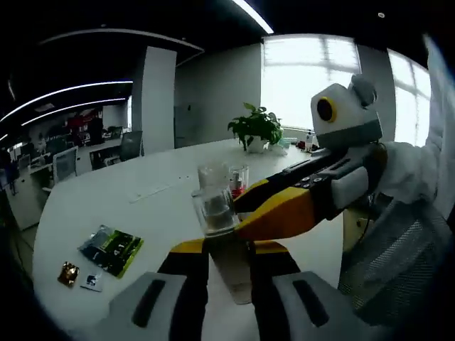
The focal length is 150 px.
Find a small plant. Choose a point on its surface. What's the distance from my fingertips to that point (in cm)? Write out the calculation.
Where the fingertips would meet: at (227, 228), depth ≈ 12.4 cm
Small plant: at (263, 124), depth ≈ 98.6 cm
Forward = object depth − fingertip depth = 98.6 − 12.4 = 86.2 cm
Right of the fingertips ≈ 22.7 cm
Down from the fingertips ≈ -36.7 cm
Straight-line distance = √(forward² + right² + down²) = √(86.2² + 22.7² + (-36.7)²) = 96.4 cm
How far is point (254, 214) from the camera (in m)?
0.090
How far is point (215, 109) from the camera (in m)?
2.923
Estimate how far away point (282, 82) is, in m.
2.112
